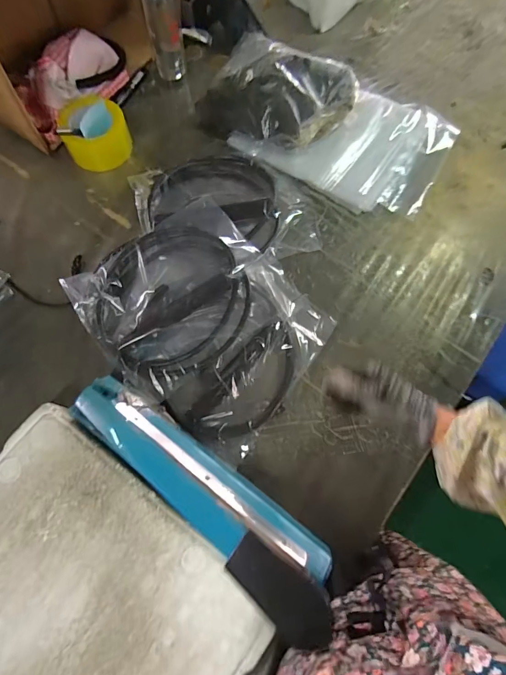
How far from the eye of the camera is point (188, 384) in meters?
0.544

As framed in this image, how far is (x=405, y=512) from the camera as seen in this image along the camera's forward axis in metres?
1.107

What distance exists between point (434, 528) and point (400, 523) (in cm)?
9.5

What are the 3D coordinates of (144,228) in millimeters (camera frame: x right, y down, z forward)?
(-184, -185, 618)

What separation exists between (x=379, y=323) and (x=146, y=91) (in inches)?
25.69

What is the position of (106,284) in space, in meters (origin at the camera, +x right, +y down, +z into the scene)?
(-0.228, -0.082, 0.565)

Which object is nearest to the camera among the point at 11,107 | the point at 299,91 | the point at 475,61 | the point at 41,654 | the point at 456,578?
the point at 41,654

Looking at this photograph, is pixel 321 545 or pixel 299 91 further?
pixel 299 91

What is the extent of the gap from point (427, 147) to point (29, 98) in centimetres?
76.4

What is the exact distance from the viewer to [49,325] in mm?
587

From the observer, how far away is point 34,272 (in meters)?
0.617

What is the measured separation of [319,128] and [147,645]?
816mm

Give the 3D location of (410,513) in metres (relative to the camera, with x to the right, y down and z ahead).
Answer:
(0.475, 0.530, 1.099)

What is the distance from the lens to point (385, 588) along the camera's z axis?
393 millimetres

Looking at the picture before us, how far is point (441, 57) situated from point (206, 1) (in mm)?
519

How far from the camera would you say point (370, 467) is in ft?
1.750

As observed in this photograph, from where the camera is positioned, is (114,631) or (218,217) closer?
(114,631)

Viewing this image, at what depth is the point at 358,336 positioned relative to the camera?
0.606 m

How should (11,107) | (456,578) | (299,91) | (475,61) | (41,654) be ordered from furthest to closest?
1. (475,61)
2. (299,91)
3. (11,107)
4. (456,578)
5. (41,654)

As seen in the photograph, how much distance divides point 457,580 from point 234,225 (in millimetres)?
586

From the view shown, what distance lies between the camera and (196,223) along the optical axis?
24.66 inches

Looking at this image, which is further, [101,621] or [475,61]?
[475,61]

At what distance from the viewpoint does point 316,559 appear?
43.7 centimetres
